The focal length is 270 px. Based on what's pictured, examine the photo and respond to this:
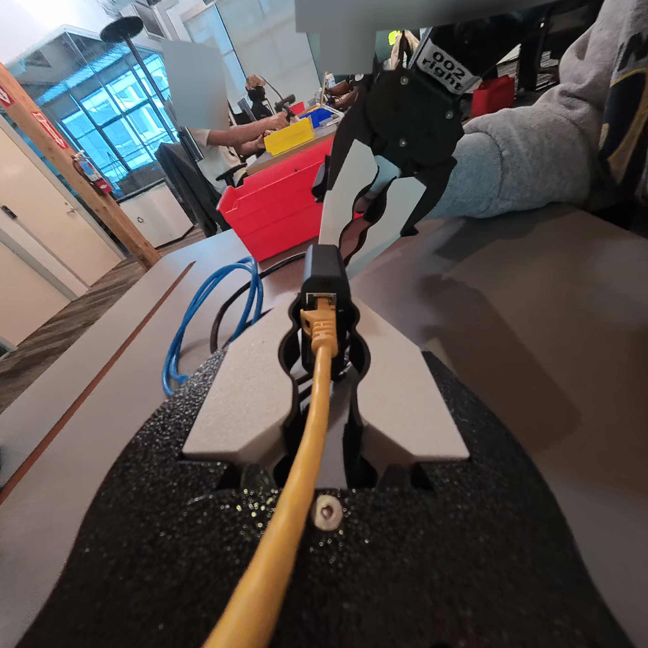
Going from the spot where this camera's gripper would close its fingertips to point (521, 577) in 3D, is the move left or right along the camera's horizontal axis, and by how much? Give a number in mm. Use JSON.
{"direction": "right", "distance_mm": 30}

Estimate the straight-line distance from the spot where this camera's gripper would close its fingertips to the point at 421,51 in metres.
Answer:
0.17

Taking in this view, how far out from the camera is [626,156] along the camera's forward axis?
244mm

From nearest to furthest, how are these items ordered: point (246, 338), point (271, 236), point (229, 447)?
point (229, 447), point (246, 338), point (271, 236)

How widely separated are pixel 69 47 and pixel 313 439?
598.6cm

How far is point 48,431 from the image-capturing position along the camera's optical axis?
31.3 centimetres

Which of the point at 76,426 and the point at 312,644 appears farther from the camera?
the point at 76,426

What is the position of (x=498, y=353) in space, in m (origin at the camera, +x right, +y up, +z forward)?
(0.121, -0.021, 0.188)

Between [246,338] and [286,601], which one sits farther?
[246,338]

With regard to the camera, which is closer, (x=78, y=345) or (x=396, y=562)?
(x=396, y=562)

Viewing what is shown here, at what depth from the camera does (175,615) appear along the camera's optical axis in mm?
39

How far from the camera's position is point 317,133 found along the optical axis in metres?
1.72

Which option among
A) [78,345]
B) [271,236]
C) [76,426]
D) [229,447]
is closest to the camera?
[229,447]

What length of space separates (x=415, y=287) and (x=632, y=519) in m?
0.20

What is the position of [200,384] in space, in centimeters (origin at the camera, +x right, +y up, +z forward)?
(-3.7, -1.8, 8.1)

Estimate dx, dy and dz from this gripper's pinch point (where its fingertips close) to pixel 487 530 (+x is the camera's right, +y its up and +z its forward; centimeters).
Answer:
(2.8, -5.1, -10.5)

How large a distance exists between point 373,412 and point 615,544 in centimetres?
12.7

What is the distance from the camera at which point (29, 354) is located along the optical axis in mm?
2649

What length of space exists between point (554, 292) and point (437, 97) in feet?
0.56

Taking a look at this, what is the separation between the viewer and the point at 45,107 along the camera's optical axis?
13.286 feet

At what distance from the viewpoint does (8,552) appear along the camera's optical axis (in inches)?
8.19

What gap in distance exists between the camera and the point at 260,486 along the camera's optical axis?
0.185 ft

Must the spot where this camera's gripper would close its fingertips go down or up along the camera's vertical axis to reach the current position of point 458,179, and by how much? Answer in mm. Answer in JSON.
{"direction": "up", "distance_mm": 134}

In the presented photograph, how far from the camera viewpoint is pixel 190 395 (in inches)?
3.04

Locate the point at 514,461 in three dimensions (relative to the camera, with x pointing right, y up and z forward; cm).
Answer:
(4.4, -3.1, 6.2)

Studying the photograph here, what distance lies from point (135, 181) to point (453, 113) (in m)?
5.82

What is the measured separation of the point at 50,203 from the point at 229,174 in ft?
12.05
